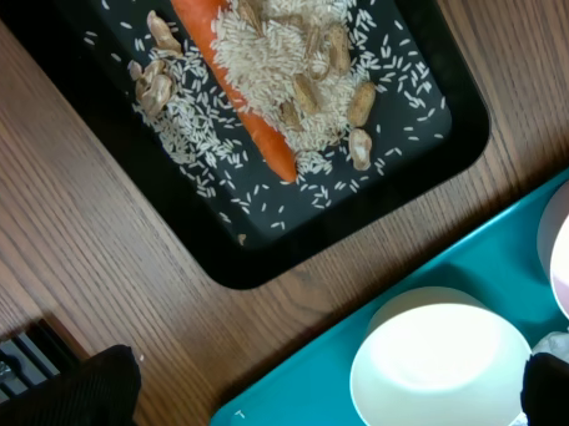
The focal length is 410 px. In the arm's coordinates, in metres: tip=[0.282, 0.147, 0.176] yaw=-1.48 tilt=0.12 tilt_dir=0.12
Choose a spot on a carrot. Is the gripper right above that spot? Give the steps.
Carrot: at (271, 138)
Where the gripper would land: (332, 185)
Offset right in the picture ≈ -0.036 m
Offset up in the picture ≈ 0.031 m
Picture right, in the arm's axes = (cos(yaw), sin(yaw)) = (cos(-1.48), sin(-1.48)) = (0.091, -0.996)
Picture up, in the arm's axes = (-sin(yaw), cos(yaw)) = (0.996, 0.091)
Move = offset right × picture right + offset up × picture up = -0.036 × (0.091, -0.996) + 0.031 × (0.996, 0.091) = (0.028, 0.039) m
Goal = tip + move = (0.282, 0.147) + (0.028, 0.039) = (0.310, 0.186) m
Length of the move = √(0.028² + 0.039²) = 0.048 m
Lined up (within 0.02 m)? 0.048 ≥ 0.02, so no
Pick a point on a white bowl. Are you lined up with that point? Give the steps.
White bowl: at (437, 373)
Where the gripper would land: (332, 185)
Offset right in the picture ≈ 0.082 m
Offset up in the picture ≈ -0.145 m
Picture right, in the arm's axes = (cos(yaw), sin(yaw)) = (cos(-1.48), sin(-1.48)) = (0.091, -0.996)
Picture up, in the arm's axes = (-sin(yaw), cos(yaw)) = (0.996, 0.091)
Move = offset right × picture right + offset up × picture up = 0.082 × (0.091, -0.996) + (-0.145) × (0.996, 0.091) = (-0.137, -0.095) m
Goal = tip + move = (0.282, 0.147) + (-0.137, -0.095) = (0.145, 0.052) m
Length of the move = √((-0.137)² + (-0.095)²) = 0.167 m
Lined up (within 0.02 m)? 0.167 ≥ 0.02, so no
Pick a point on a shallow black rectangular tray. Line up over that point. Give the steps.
Shallow black rectangular tray: at (49, 23)
Where the gripper would land: (332, 185)
Offset right in the picture ≈ -0.165 m
Offset up in the picture ≈ 0.095 m
Picture right, in the arm's axes = (cos(yaw), sin(yaw)) = (cos(-1.48), sin(-1.48)) = (0.091, -0.996)
Picture up, in the arm's axes = (-sin(yaw), cos(yaw)) = (0.996, 0.091)
Move = offset right × picture right + offset up × picture up = -0.165 × (0.091, -0.996) + 0.095 × (0.996, 0.091) = (0.080, 0.173) m
Goal = tip + move = (0.282, 0.147) + (0.080, 0.173) = (0.362, 0.320) m
Length of the move = √(0.080² + 0.173²) = 0.191 m
Lined up to begin with (within 0.02 m)? 0.191 ≥ 0.02, so no
